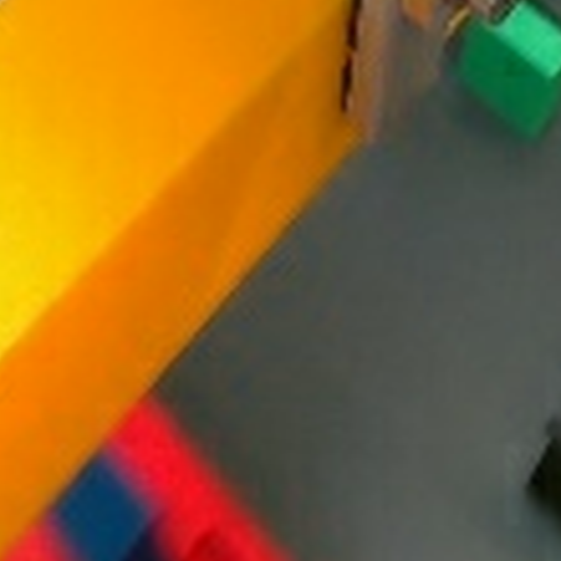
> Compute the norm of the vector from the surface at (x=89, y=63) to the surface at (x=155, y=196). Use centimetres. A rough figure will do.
Best guess: 2 cm.
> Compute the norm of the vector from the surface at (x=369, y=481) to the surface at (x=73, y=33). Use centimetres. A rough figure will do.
Best guess: 32 cm.
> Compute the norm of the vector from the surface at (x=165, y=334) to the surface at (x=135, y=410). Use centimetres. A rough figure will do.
Best guess: 23 cm.
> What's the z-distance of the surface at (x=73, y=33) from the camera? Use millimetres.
Estimated at 126 mm.
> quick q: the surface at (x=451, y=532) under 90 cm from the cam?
yes
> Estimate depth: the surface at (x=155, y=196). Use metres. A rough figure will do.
I'd estimate 0.12 m.
